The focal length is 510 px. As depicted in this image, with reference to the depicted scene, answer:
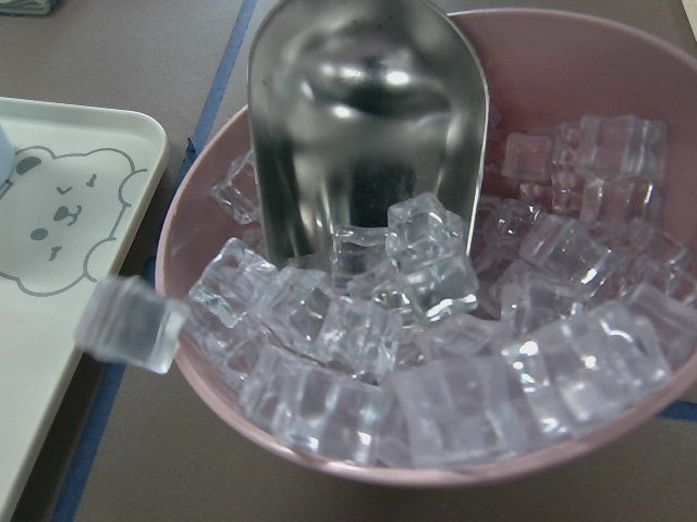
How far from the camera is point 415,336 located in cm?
17.7

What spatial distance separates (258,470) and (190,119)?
0.741ft

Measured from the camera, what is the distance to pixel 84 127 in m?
0.325

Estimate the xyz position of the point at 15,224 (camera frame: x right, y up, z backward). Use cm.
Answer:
(-19.1, 2.3, -28.9)

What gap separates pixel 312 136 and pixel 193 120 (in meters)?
0.160

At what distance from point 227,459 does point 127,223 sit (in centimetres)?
13.5

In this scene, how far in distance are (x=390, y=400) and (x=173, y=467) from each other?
125mm

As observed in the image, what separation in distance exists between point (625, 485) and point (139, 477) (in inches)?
8.40

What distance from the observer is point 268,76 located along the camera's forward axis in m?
0.200

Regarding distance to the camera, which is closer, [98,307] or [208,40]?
[98,307]

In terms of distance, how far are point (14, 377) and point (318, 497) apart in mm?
157

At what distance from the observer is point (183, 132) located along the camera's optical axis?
0.327 meters

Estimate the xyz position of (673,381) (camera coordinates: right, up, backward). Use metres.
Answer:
(0.088, -0.032, -0.137)

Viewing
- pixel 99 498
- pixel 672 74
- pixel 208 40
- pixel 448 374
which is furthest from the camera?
pixel 208 40

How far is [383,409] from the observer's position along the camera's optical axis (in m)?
0.153

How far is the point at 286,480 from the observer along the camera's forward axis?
0.729 feet

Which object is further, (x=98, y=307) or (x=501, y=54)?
(x=501, y=54)

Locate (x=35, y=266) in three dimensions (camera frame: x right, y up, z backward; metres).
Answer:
(-0.171, -0.002, -0.275)

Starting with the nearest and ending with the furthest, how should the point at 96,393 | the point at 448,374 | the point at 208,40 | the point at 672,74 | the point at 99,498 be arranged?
the point at 448,374 < the point at 672,74 < the point at 99,498 < the point at 96,393 < the point at 208,40

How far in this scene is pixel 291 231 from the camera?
0.208m

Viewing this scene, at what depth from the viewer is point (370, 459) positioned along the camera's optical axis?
14.5cm

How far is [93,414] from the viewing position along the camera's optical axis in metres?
0.236
